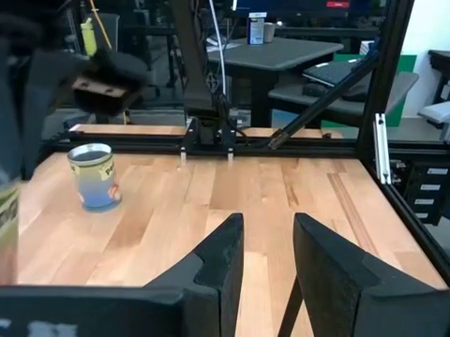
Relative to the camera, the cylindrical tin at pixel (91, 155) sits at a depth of 491 mm.
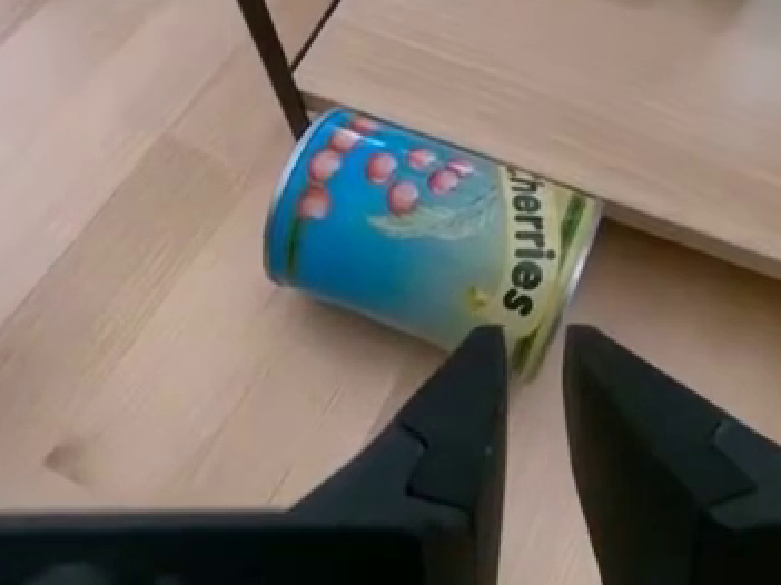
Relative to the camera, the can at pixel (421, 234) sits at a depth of 224 mm.
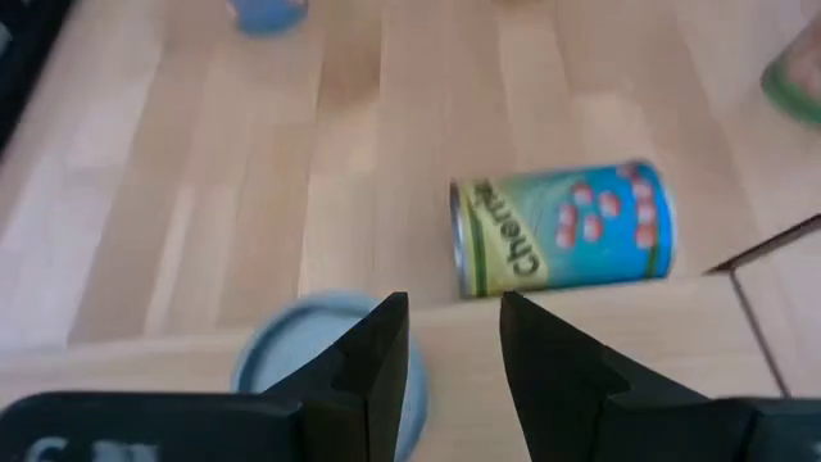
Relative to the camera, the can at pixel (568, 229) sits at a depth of 189 mm.
